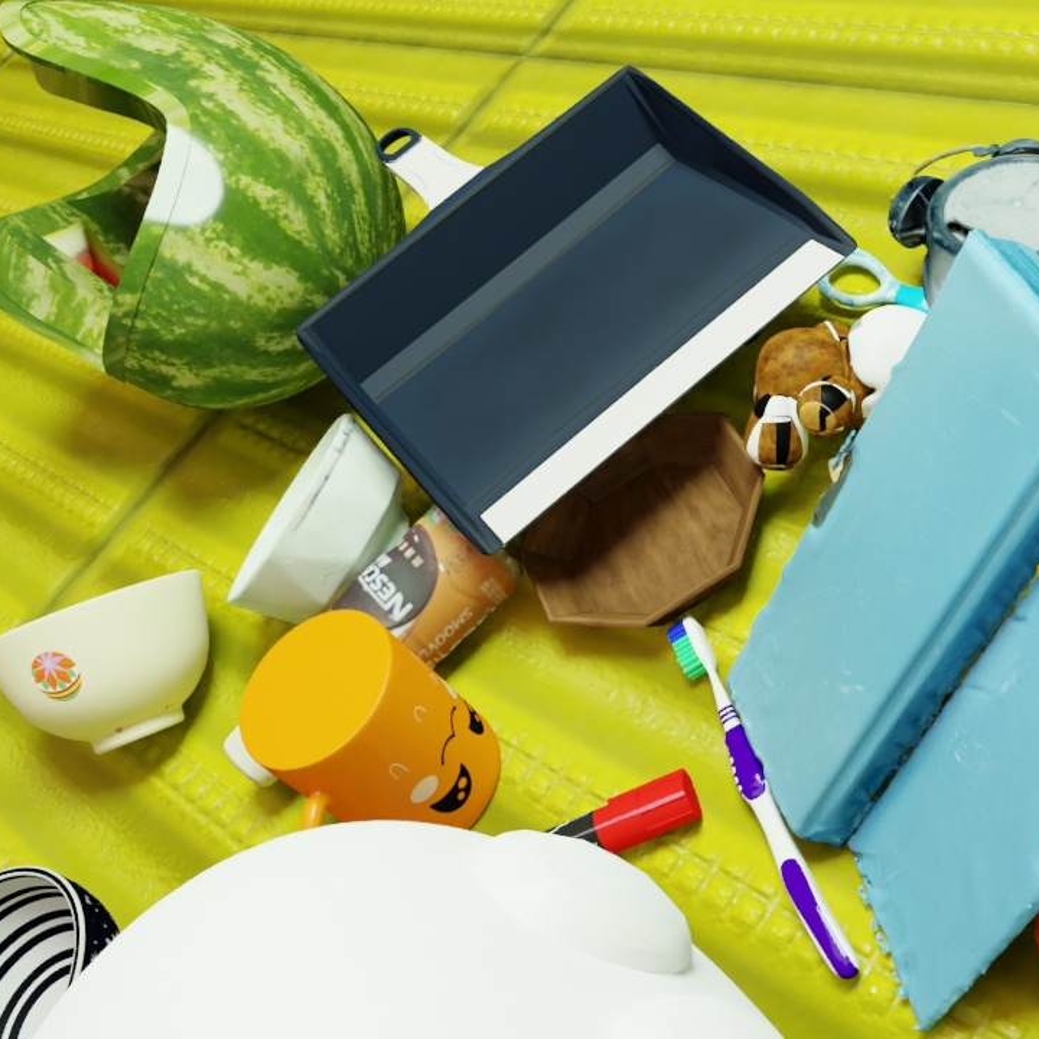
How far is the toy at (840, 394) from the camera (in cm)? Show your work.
Edges: (879, 306), (778, 471)
Real size ~ 9.0 cm
Size in pixels = sqrt((879 - 778)**2 + (471 - 306)**2) = 193 px
Focal length ~ 1320 px
Depth = focal length * real size / size in pixels = 1320 * 9.0 / 193 = 61.6 cm
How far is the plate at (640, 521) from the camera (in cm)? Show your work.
Edges: (547, 615), (747, 456)
Real size ~ 12.6 cm
Size in pixels = sqrt((747 - 547)**2 + (615 - 456)**2) = 256 px
Depth = focal length * real size / size in pixels = 1320 * 12.6 / 256 = 65.0 cm
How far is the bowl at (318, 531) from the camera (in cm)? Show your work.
Edges: (366, 431), (238, 607)
Real size ~ 11.6 cm
Size in pixels = sqrt((366 - 238)**2 + (607 - 431)**2) = 218 px
Depth = focal length * real size / size in pixels = 1320 * 11.6 / 218 = 70.2 cm
